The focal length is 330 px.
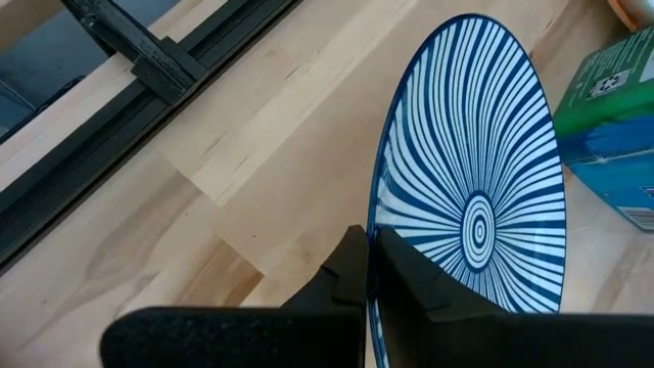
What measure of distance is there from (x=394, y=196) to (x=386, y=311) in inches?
1.99

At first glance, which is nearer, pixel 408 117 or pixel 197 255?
pixel 408 117

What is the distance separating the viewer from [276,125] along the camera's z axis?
0.203m

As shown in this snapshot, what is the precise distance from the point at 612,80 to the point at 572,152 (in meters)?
0.053

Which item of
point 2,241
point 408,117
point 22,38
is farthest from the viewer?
point 22,38

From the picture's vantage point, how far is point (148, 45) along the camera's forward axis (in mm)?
159

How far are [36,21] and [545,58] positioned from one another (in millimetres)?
350

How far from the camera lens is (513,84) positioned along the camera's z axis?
161mm

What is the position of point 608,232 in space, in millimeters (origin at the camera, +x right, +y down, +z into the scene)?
(219, 35, 257)

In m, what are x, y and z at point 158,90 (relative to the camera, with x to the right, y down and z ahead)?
(-0.086, -0.049, 0.166)

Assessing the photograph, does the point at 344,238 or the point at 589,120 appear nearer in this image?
the point at 344,238

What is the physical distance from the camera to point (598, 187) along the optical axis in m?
0.252

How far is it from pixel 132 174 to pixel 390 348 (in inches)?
6.56

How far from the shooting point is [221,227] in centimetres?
19.0

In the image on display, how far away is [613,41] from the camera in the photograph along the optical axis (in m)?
0.281

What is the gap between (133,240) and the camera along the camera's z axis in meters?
0.178

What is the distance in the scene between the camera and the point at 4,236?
15.3 cm

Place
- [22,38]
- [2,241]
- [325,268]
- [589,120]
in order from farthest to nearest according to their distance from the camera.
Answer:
[589,120] → [22,38] → [2,241] → [325,268]

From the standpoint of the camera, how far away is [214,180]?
0.628 ft

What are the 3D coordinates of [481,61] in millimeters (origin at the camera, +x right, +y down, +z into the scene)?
(68, -56, 147)

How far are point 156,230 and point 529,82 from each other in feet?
0.699

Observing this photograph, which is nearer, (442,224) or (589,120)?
(442,224)

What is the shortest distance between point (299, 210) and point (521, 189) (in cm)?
12.2
